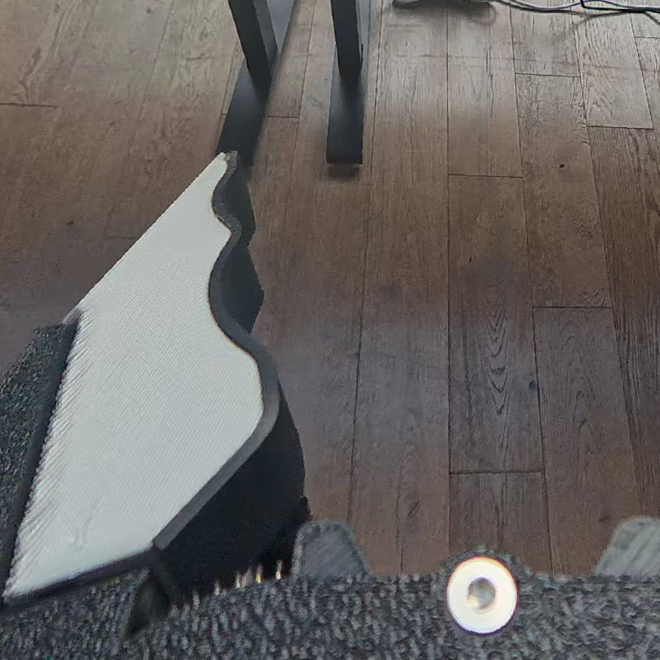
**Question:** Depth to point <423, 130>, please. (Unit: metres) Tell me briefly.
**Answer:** The camera is 1.31 m from point <423, 130>.

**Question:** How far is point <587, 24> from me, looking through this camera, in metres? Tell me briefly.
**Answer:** Maybe 1.36 m.

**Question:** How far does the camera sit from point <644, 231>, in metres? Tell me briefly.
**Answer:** Point <644, 231> sits about 1.17 m away.

